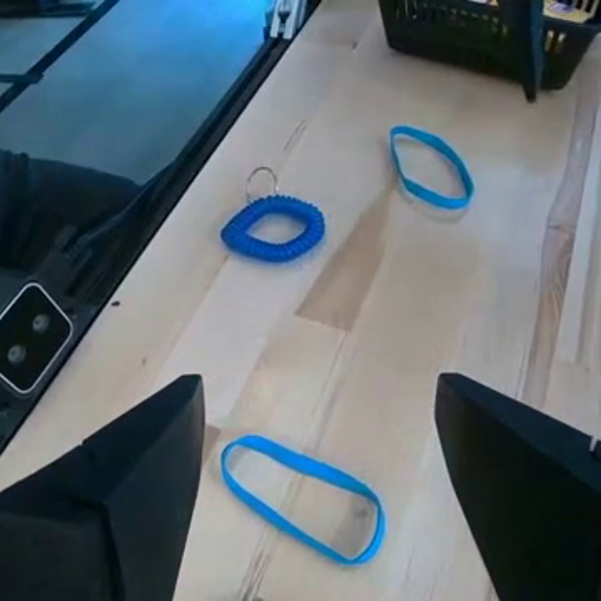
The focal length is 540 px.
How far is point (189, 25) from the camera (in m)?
2.06
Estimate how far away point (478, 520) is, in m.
0.09
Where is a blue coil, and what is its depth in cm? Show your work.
Pixel: (274, 206)
Endpoints: (222, 229), (324, 229)
Apparent size = 324 - 222 = 102 px
Actual size ≈ 5.8 cm
Distance = focal length · actual size / apparent size = 540 · 5.8 / 102 = 30.7 cm
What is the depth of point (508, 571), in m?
0.08
